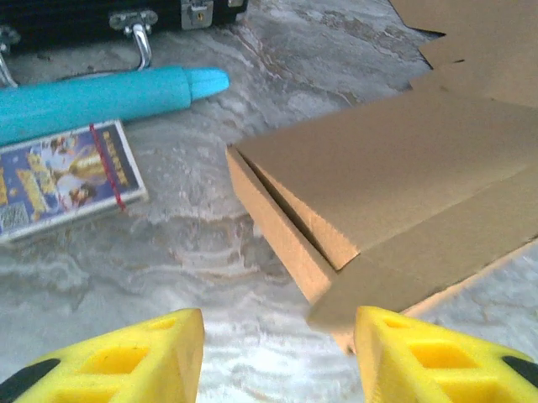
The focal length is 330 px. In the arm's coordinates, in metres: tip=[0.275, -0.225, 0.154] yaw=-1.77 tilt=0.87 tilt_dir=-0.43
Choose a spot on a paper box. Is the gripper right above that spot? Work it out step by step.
Paper box: pixel (395, 159)
Where the gripper would land: (223, 332)
Gap right in the picture ≈ 0.081 m
Gap up in the picture ≈ 0.090 m
Picture right, in the arm's axes = (cos(yaw), sin(yaw)) = (cos(-1.77), sin(-1.77)) = (-0.198, -0.980)
Picture up, in the arm's axes = (-sin(yaw), cos(yaw)) = (0.980, -0.198)
Move = gap right * picture right + gap up * picture up = 0.081 * (-0.198, -0.980) + 0.090 * (0.980, -0.198) = (0.072, -0.097) m
New position = tip + move = (0.275, -0.225) + (0.072, -0.097) = (0.347, -0.322) m
Distance to move = sqrt(0.072^2 + (-0.097)^2) = 0.121 m
Lined up (within 0.02 m)? 0.121 >= 0.02, so no
